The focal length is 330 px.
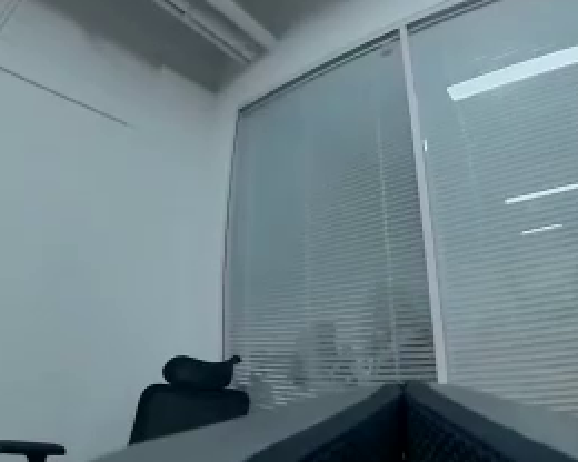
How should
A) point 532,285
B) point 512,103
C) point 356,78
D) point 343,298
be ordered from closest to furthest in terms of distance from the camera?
point 532,285 < point 512,103 < point 343,298 < point 356,78

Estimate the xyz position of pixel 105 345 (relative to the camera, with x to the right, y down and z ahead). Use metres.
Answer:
(-0.794, 0.469, 1.403)

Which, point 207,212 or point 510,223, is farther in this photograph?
point 207,212

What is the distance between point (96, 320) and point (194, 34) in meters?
1.760

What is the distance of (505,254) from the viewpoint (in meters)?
0.846

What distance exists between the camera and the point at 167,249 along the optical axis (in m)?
1.689

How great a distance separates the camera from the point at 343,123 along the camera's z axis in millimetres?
1411

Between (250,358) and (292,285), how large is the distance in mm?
415

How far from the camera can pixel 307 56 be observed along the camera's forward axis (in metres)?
1.644

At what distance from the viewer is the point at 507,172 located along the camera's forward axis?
0.881 m

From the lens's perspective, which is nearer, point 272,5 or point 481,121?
point 481,121

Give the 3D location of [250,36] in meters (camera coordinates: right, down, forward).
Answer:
(-0.269, -1.086, 1.809)

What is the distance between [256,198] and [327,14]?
105.3 cm

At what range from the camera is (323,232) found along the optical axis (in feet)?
4.465

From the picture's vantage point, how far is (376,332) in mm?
1111

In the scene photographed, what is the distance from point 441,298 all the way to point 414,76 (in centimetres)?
88.1

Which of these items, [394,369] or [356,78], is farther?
[356,78]

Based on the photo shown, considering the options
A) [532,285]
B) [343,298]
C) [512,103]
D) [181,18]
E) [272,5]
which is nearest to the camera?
[532,285]

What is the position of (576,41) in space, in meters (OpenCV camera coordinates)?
(0.917, -0.674, 0.755)

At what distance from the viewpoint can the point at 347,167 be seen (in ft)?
4.400

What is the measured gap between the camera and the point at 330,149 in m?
1.428

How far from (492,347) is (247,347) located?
107.5 centimetres

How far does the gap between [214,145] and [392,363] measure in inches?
61.78
